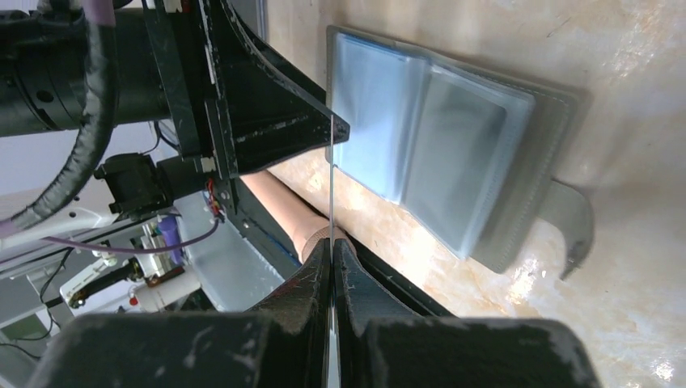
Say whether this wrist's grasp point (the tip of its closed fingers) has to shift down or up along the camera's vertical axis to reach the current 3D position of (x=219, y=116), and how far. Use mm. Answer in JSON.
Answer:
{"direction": "up", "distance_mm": 60}

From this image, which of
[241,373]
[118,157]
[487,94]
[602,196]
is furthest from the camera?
[118,157]

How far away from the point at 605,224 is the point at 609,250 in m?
0.01

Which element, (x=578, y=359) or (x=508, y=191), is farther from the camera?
(x=508, y=191)

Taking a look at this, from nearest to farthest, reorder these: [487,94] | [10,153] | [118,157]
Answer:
[487,94], [118,157], [10,153]

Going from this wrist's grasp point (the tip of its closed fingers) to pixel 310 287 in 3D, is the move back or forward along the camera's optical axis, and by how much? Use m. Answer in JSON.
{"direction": "back", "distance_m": 0.058}

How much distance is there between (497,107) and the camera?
0.17 m

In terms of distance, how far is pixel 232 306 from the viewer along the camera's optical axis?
0.78m

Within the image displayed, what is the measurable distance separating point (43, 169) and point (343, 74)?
70.1cm

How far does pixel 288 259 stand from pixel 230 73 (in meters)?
0.29

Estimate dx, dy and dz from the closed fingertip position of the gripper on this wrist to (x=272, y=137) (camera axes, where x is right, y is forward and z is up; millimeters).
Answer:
(-37, 55, 55)

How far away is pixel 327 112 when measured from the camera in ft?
0.70

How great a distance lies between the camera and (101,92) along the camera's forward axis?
0.11 m

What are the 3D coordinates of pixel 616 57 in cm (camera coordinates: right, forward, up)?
(10.1, 12.8, 5.1)

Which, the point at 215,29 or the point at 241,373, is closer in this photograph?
the point at 241,373

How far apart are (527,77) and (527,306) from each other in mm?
127

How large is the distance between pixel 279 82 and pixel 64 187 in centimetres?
10.6

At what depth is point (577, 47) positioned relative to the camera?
0.14 m

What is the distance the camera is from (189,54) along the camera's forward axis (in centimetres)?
16.1

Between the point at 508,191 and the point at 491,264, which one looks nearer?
the point at 508,191

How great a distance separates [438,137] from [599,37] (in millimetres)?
86

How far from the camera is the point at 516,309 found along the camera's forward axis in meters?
0.20

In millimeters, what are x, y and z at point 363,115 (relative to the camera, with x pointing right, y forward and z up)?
(13, 226, 52)

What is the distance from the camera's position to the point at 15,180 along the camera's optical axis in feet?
2.07

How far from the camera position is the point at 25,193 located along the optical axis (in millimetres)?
385

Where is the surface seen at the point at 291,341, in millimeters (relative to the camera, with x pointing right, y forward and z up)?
(-6, 41, -17)

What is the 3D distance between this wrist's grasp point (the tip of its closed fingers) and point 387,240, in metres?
0.13
